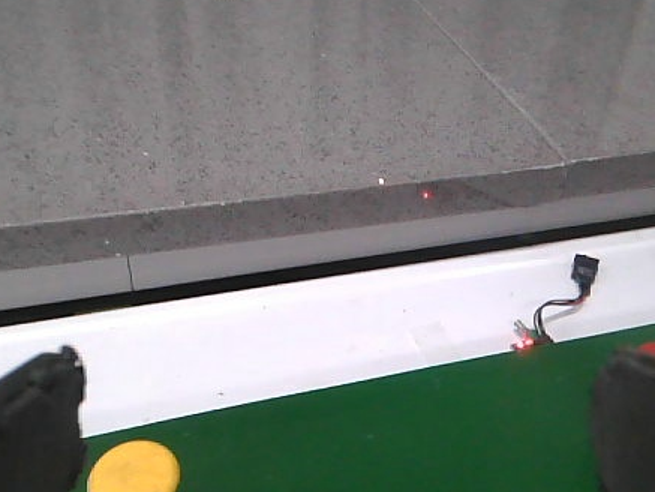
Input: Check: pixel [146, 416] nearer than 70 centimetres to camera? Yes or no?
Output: yes
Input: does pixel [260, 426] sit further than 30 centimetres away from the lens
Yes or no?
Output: yes
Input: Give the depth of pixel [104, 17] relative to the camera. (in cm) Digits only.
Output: 81.7
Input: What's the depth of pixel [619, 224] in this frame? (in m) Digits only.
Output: 0.722
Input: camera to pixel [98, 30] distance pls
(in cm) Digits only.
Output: 78.9
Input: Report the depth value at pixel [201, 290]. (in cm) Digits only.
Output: 62.9
